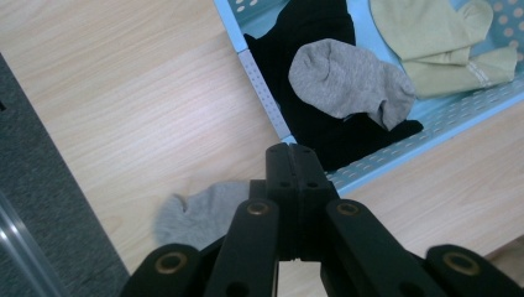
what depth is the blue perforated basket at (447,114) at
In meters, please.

0.272 m

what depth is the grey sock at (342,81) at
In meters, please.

0.280 m

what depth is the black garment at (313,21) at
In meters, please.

0.281 m

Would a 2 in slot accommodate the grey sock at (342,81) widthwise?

no

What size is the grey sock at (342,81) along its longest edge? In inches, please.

5.3 in

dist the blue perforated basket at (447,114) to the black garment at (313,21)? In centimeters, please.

16.8 cm

